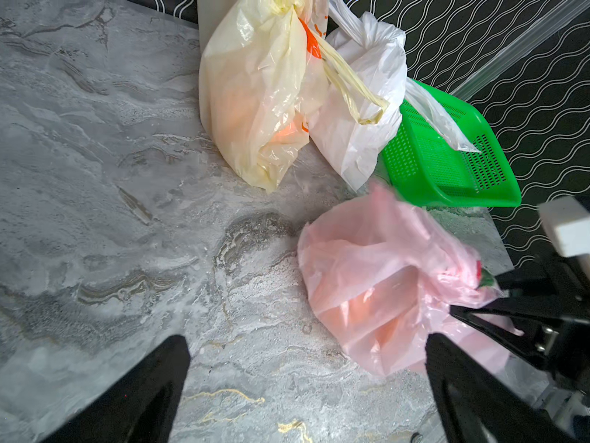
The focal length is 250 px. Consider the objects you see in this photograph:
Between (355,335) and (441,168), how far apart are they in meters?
0.53

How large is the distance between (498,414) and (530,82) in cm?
89.8

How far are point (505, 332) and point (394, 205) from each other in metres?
0.14

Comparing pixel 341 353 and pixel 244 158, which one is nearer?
pixel 244 158

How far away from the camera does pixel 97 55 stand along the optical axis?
320 mm

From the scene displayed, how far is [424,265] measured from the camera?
20.6 centimetres

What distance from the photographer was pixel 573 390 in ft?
0.62

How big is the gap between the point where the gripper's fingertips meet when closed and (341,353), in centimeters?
26.9

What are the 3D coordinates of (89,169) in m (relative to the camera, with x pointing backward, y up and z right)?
(-0.277, 0.052, -0.218)

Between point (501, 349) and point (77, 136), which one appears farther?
point (77, 136)

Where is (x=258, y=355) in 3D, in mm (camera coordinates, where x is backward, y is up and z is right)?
(-288, -140, -40)

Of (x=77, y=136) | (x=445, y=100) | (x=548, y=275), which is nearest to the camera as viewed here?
(x=548, y=275)

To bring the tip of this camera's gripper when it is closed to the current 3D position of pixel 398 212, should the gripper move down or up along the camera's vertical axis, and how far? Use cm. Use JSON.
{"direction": "up", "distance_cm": 5.4}

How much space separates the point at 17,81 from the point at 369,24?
44.2 centimetres

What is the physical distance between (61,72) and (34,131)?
0.08 m

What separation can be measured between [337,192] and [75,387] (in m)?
0.37

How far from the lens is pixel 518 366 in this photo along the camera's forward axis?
488 millimetres

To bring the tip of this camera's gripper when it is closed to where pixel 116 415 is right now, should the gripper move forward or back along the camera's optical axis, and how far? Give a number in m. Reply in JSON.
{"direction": "back", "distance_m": 0.029}

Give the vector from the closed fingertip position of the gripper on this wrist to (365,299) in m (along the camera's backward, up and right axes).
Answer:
(-0.150, -0.027, 0.065)

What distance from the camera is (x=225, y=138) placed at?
290mm

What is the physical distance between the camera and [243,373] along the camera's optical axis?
27.6cm

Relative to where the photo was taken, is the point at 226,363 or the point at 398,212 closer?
the point at 398,212

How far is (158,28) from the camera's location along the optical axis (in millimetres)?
373

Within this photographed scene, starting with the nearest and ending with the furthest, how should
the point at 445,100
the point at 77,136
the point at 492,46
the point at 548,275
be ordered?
the point at 548,275, the point at 77,136, the point at 445,100, the point at 492,46

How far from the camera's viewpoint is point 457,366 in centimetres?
7.6

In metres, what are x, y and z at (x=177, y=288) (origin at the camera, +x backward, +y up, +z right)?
(-0.276, -0.066, -0.123)

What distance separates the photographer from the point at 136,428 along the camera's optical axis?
8.1 centimetres
